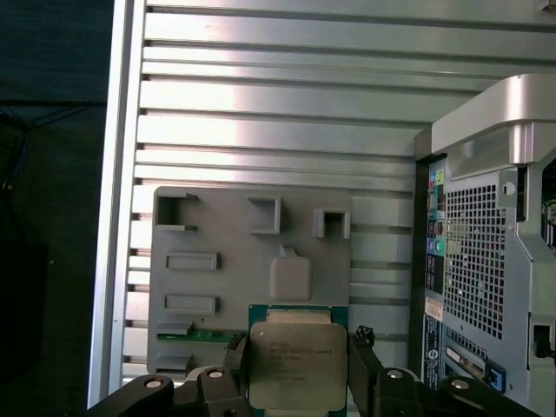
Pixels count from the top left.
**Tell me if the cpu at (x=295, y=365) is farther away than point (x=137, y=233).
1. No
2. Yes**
1

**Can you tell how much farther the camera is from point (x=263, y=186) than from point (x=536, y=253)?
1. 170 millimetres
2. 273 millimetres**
1

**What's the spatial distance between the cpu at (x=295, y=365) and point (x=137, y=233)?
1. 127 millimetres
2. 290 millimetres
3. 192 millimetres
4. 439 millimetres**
2

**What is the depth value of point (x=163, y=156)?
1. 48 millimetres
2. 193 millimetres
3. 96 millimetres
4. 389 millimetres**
4

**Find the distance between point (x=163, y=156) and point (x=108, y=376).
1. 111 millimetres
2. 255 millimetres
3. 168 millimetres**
2

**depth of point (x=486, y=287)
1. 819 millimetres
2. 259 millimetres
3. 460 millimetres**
2

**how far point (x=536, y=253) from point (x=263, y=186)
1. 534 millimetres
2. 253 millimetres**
2

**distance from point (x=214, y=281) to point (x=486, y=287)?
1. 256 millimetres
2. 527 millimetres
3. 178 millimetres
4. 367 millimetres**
1

